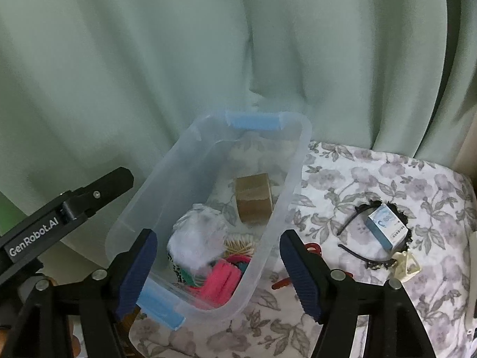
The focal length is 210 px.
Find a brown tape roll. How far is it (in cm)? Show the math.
Position in the image: (253, 203)
Edges: (236, 202), (271, 198)
Size in pixels = √((271 - 236)² + (202 - 198)²) = 35 px
Physical size ≈ 5.7 cm
Depth = focal length × physical size / size in pixels = 210 × 5.7 / 35 = 34.2 cm
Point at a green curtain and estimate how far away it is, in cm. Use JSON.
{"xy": [178, 34], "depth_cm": 30.7}
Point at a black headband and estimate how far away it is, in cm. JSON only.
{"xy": [368, 261], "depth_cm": 25.1}
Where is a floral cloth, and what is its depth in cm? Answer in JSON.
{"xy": [369, 180], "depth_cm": 34.6}
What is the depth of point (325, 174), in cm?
39.6
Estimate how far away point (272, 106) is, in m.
0.46
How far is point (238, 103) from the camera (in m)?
0.46
